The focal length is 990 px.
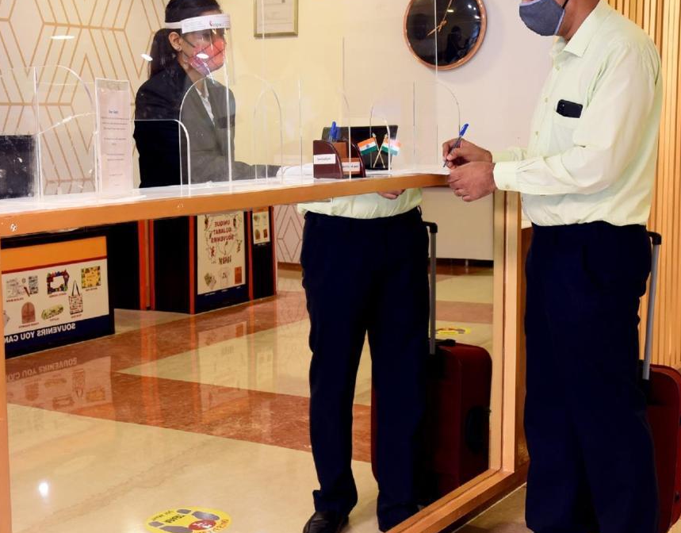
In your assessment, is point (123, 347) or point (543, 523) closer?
point (543, 523)

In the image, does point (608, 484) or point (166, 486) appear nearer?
point (608, 484)

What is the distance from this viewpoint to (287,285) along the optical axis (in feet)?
12.5

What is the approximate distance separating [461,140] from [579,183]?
0.45 metres

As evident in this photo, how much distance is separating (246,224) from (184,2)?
8.38 feet

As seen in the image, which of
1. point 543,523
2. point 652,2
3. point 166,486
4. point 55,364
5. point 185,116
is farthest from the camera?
point 55,364

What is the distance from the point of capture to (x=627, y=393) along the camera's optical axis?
267cm

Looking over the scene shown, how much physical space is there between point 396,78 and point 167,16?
122cm

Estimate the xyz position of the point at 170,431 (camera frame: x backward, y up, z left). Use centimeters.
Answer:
(-416, -69, 71)

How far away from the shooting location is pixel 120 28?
2277 mm

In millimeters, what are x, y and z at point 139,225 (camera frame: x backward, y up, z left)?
(-6739, 275, 1356)

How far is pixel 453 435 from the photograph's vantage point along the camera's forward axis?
321 cm

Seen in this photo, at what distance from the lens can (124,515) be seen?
3.26 meters

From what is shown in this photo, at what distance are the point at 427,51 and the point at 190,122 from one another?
1552 mm

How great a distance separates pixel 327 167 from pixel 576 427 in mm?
999

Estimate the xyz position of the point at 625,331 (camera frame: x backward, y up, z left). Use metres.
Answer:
(-2.66, -0.18, -0.77)

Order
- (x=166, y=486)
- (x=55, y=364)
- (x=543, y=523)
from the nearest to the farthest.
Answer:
1. (x=543, y=523)
2. (x=166, y=486)
3. (x=55, y=364)

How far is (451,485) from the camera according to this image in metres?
3.25

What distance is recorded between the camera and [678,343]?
5.29 m

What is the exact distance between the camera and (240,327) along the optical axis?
227 inches

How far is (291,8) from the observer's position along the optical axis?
293cm

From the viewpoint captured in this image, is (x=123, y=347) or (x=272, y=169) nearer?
(x=272, y=169)

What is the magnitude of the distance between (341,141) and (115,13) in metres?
0.74
